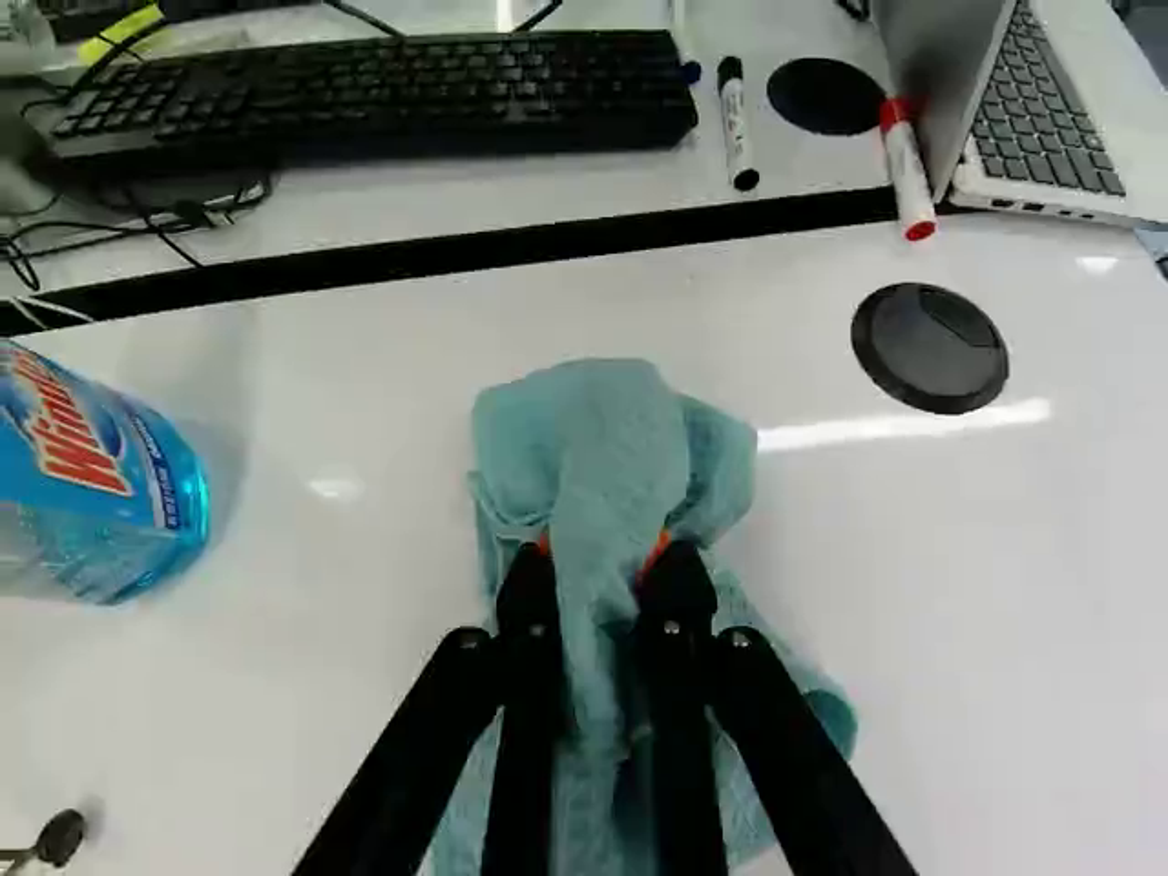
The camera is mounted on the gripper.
Query: Which way in the image should the bottle at column 103, row 488 be dragged so it ends up nearer the round black disc, left or right?
Result: Right
Query: If the robot grabbed the bottle at column 103, row 488 when it meant to grab the round black disc, did it err to the right or left?
Result: Left
Query: Would the camera flash's light be stronger by the time it reached the round black disc than at the bottle at column 103, row 488?
Result: No
